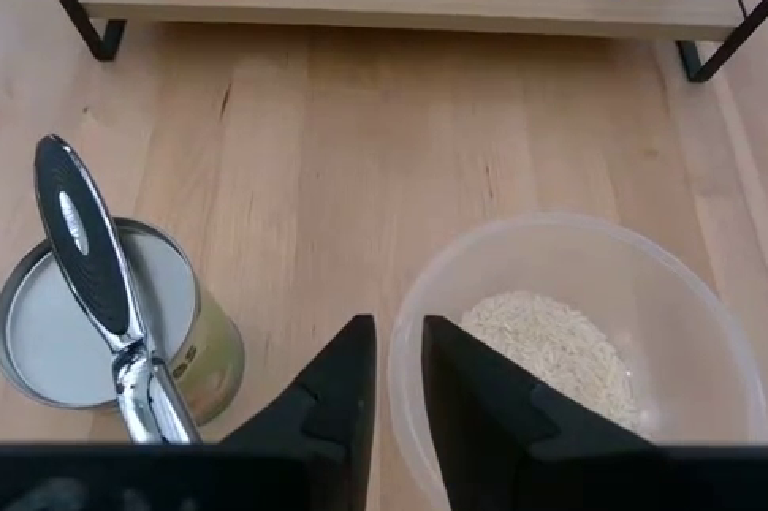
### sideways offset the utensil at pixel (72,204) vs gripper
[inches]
4.2 inches to the left, approximately.

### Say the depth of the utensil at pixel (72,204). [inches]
The utensil at pixel (72,204) sits about 6.8 inches away.

